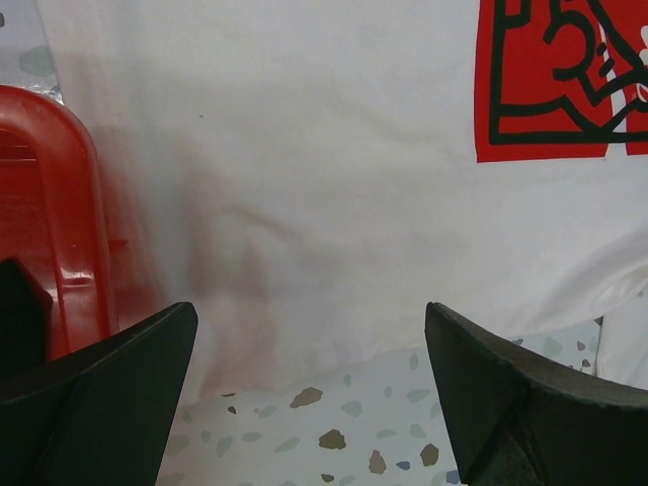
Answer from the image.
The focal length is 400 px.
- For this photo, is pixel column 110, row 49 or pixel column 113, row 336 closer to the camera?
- pixel column 113, row 336
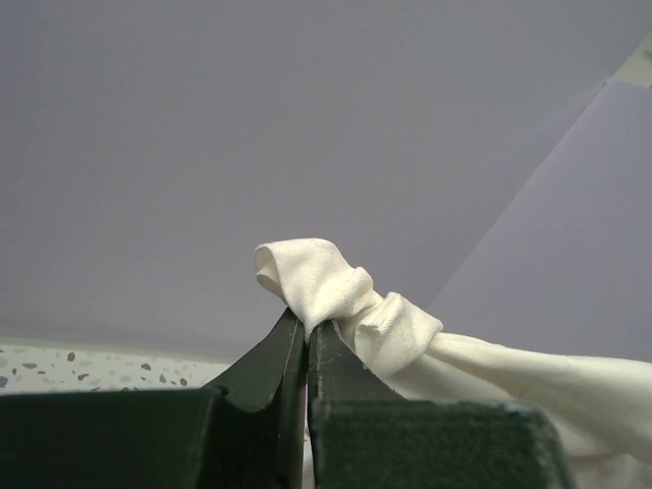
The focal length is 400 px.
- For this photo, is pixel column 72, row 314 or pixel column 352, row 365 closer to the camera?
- pixel column 352, row 365
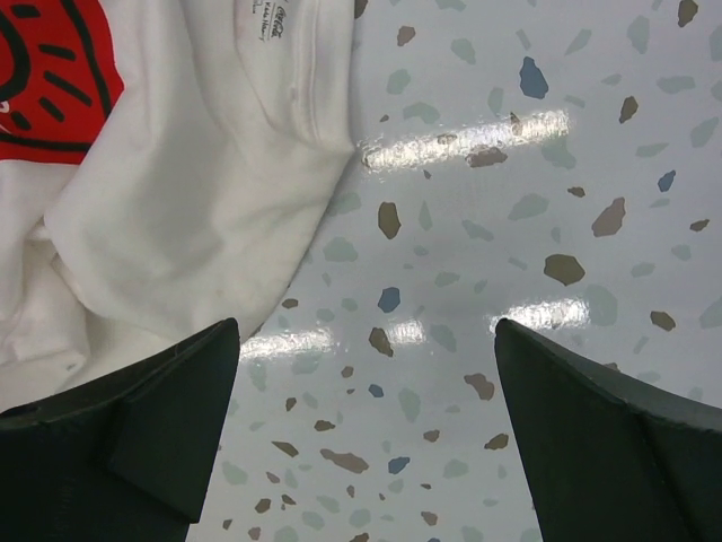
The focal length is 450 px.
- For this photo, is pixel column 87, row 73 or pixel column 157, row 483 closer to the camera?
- pixel column 157, row 483
